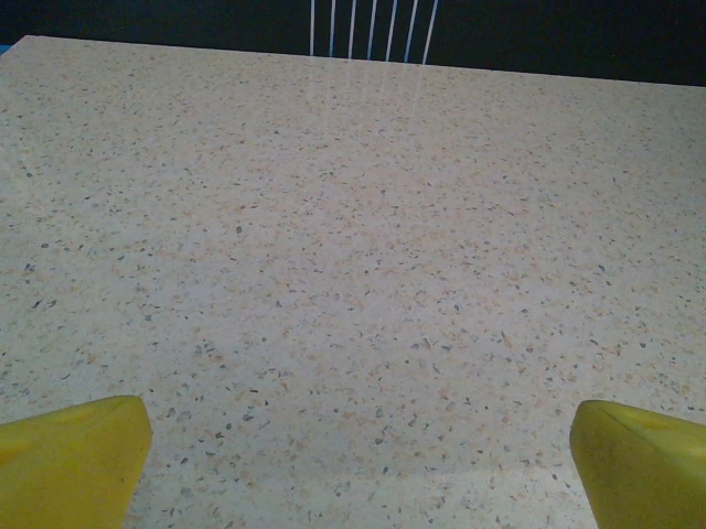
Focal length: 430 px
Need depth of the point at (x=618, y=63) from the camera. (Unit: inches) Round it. Approx. 17 in.
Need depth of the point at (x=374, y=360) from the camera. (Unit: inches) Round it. Approx. 8 in.
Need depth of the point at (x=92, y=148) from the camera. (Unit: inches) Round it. Approx. 11 in.
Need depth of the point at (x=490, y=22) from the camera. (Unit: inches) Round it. Approx. 16 in.
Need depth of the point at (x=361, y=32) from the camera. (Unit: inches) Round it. Approx. 16 in.
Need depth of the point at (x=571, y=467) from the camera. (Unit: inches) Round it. Approx. 7 in.
